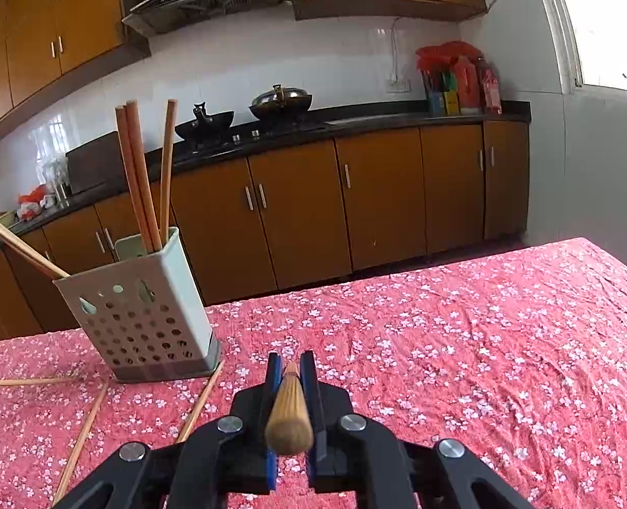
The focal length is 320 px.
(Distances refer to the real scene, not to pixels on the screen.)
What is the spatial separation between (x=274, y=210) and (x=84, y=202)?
0.917 m

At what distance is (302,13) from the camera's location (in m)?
1.413

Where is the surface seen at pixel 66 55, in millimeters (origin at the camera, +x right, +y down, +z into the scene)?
(-1247, -1095, 1022)

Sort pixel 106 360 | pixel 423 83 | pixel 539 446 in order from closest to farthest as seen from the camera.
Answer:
pixel 539 446, pixel 106 360, pixel 423 83

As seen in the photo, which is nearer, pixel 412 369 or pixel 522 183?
pixel 412 369

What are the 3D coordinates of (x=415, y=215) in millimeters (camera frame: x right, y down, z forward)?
(502, -197, 1504)

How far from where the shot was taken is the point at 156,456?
6.2 centimetres

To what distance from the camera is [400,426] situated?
0.212 m

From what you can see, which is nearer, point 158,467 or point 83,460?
point 158,467

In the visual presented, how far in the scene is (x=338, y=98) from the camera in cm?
173.8

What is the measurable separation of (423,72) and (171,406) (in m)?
2.076

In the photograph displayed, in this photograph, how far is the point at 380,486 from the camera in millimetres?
52

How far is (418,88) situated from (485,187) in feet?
2.600

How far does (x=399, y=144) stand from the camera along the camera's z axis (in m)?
1.347

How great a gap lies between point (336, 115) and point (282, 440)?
193.1 cm

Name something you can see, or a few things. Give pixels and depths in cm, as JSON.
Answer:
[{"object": "table", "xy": [523, 350], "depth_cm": 25.5}]

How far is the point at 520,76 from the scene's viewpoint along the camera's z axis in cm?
130.2

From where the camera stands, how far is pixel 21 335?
46.37 inches
